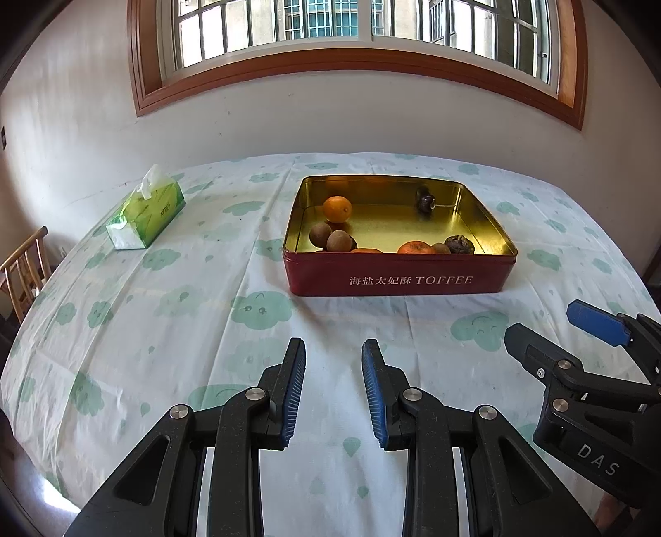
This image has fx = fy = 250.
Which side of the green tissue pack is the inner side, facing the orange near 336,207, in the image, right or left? Right.
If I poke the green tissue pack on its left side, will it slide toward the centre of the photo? Yes.
